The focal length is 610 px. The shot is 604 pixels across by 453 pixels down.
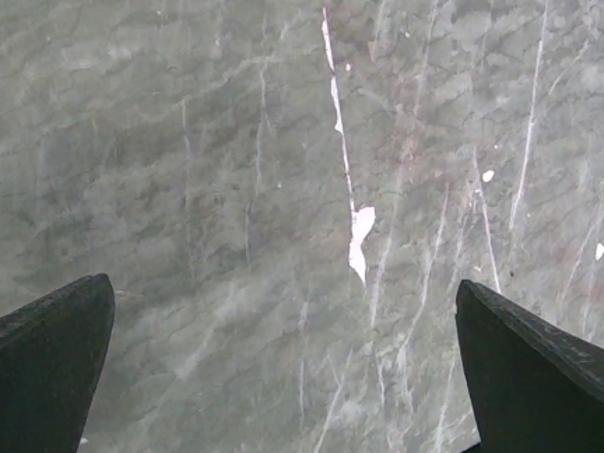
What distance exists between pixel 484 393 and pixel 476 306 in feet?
0.06

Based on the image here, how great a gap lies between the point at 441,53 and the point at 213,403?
7.22 inches

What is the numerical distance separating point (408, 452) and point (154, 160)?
181 mm

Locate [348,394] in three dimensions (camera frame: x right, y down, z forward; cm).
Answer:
(2.1, 7.3, 26.4)

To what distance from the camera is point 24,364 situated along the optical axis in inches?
4.08

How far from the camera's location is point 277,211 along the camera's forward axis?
0.24 meters

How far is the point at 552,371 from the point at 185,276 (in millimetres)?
151

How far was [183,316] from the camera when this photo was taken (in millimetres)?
221

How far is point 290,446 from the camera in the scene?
25.0cm

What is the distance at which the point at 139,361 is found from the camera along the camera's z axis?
21.4 cm

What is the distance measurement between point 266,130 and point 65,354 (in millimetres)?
133

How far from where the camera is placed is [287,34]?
0.23 metres

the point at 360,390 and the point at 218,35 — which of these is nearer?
the point at 218,35

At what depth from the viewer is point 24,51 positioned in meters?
0.19

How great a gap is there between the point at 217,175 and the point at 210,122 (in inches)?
0.77

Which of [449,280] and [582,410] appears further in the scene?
[449,280]

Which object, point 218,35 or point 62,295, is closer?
point 62,295

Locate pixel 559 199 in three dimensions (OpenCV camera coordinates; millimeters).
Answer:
(142, -15, 331)

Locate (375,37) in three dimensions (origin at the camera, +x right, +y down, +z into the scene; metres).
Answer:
(0.032, -0.081, 0.258)

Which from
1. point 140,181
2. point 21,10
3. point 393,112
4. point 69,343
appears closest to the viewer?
point 69,343

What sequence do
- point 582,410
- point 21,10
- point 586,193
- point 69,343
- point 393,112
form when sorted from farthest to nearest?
point 586,193
point 393,112
point 21,10
point 69,343
point 582,410

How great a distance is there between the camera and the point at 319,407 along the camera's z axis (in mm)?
256

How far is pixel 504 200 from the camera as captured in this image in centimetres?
30.7
